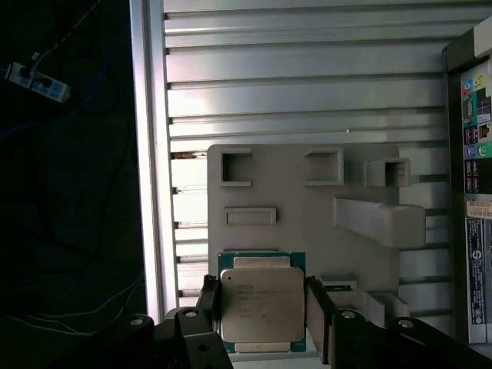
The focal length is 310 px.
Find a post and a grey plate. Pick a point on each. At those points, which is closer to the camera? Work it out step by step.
Post: pixel (377, 219), depth ≈ 22.0 cm
Grey plate: pixel (307, 231), depth ≈ 34.3 cm
Compare the depths: 22.0 < 34.3
Closer to the camera: post
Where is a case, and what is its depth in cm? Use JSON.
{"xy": [476, 154], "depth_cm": 31.5}
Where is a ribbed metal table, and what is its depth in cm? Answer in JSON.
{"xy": [307, 92], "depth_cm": 34.5}
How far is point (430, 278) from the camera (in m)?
0.353
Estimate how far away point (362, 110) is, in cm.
34.7
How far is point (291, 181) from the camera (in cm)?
34.1
